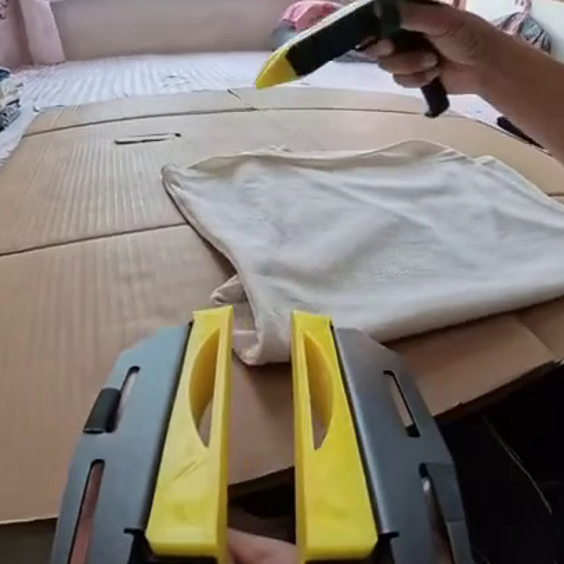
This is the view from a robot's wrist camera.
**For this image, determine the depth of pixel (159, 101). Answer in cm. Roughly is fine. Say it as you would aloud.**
one hundred twenty-seven centimetres

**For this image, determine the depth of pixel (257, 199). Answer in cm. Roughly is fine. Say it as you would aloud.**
sixty-two centimetres

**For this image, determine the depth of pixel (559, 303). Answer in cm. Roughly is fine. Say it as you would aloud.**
forty-nine centimetres

